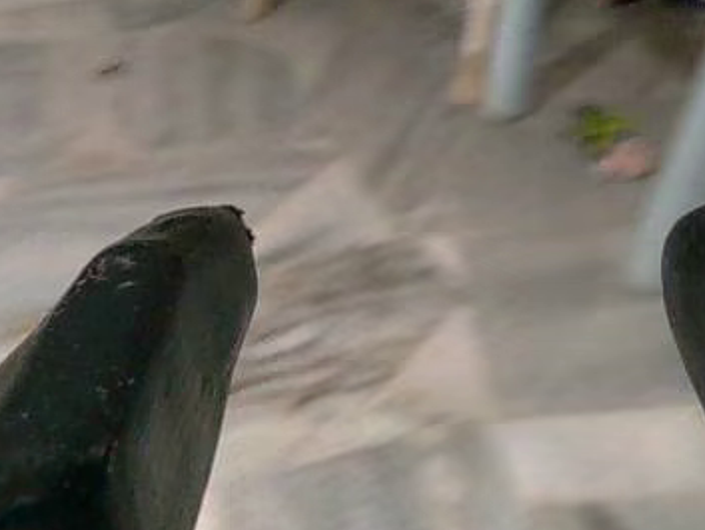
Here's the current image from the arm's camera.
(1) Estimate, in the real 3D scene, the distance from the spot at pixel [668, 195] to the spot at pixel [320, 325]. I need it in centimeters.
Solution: 45.8 centimeters.
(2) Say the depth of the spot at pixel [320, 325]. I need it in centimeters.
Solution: 103.6 centimeters.
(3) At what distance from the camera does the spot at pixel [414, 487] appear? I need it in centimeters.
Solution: 88.9 centimeters.
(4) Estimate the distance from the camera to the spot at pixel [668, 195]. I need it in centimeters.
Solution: 97.5 centimeters.
